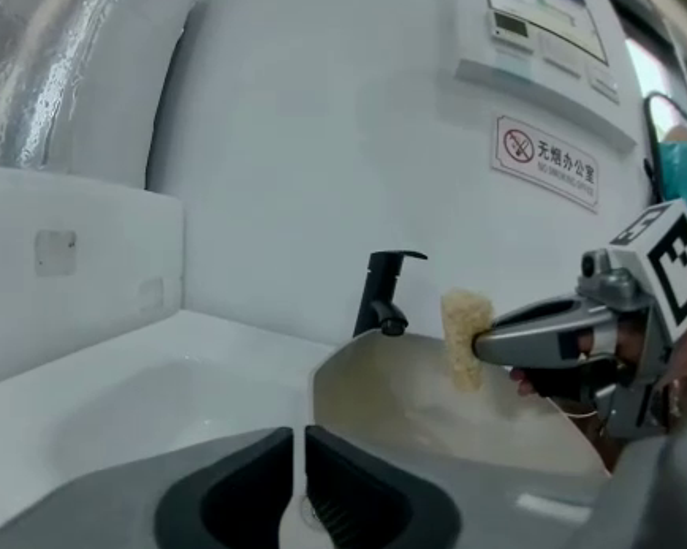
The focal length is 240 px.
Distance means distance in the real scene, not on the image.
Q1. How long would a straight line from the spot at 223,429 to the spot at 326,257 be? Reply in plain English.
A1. Roughly 12.5 inches in a straight line.

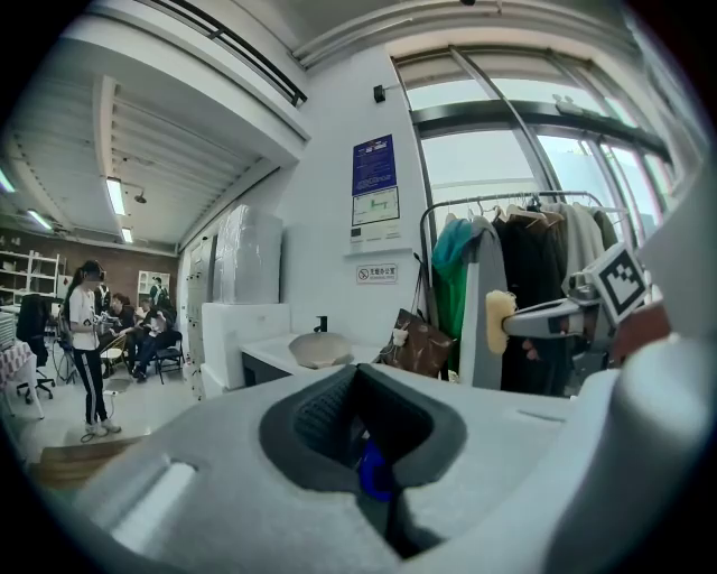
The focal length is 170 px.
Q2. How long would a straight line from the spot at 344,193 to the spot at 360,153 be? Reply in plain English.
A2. Roughly 13.4 inches in a straight line.

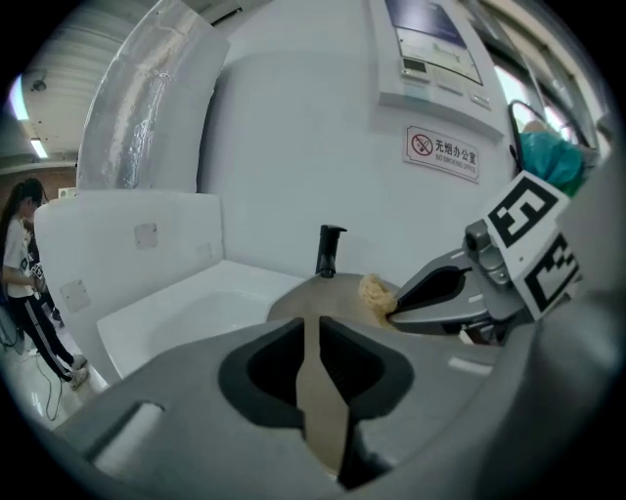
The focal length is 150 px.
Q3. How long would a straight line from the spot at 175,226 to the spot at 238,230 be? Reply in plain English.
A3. Roughly 7.6 inches in a straight line.

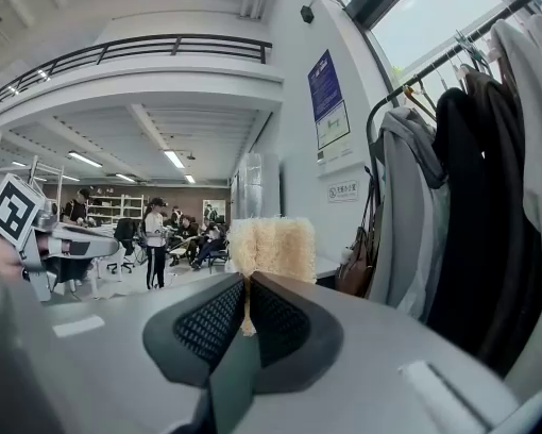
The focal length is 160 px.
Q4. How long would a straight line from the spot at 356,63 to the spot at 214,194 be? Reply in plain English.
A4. Roughly 181.2 inches in a straight line.

